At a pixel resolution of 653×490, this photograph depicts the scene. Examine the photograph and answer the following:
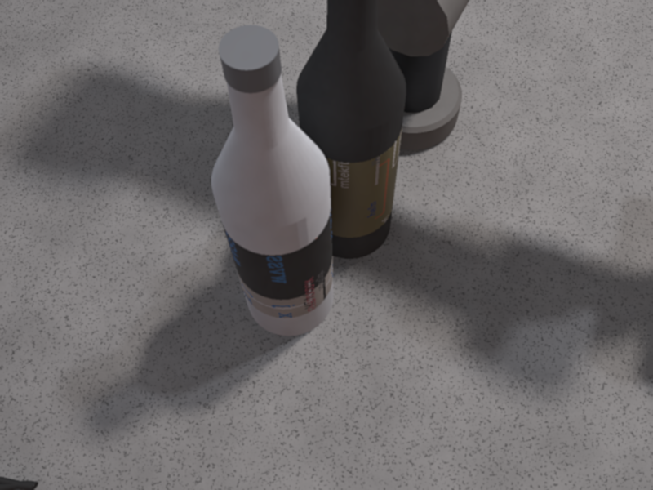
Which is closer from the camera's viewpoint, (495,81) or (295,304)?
(295,304)

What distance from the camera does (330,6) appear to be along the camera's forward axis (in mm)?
405

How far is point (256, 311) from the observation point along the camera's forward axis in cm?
56.7

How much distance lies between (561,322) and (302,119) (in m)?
0.287

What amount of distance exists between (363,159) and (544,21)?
1.264 feet

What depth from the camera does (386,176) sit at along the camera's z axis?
1.731 ft

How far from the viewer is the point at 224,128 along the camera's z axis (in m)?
0.696

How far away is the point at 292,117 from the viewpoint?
2.301 ft

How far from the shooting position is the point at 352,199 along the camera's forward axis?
1.755ft

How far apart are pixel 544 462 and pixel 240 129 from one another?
1.157 ft

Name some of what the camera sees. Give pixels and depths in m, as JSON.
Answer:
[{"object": "bottle", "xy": [273, 192], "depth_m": 0.410}]

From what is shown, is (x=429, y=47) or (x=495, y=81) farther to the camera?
(x=495, y=81)

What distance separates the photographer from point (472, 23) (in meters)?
0.757

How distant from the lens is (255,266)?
0.479 m

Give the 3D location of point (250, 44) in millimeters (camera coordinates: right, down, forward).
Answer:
(-37, -99, 344)

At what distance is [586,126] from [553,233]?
0.131 metres

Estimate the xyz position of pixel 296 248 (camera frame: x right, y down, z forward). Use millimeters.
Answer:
(-20, 2, 458)

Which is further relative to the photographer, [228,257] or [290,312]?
[228,257]
